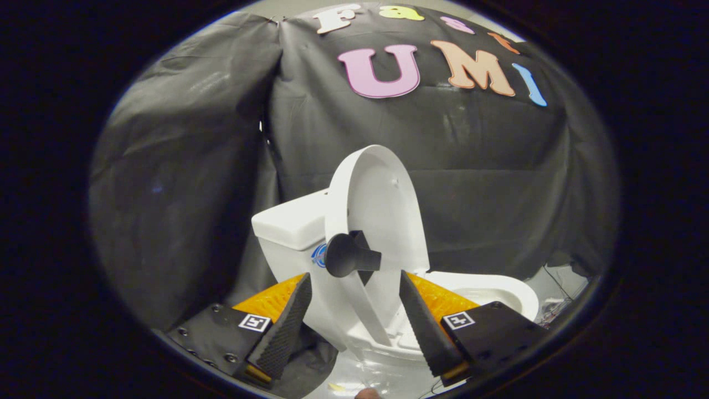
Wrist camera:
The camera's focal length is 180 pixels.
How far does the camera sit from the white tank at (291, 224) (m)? 0.205
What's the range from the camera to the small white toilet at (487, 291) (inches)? 13.1
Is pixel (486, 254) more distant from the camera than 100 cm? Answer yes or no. No.
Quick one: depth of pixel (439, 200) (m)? 0.627
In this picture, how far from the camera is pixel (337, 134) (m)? 0.589
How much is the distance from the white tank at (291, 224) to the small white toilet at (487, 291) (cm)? 49.0
